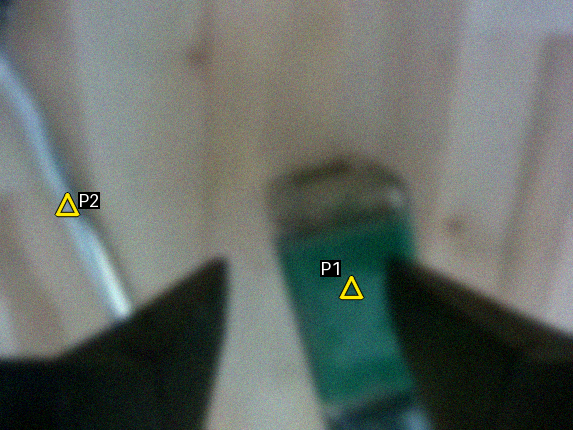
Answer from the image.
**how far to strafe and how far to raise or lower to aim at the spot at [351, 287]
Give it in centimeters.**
right 1.2 centimetres, then down 0.9 centimetres

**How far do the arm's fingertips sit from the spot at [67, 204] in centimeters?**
10.6 centimetres

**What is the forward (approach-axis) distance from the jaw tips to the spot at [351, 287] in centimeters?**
0.9 centimetres

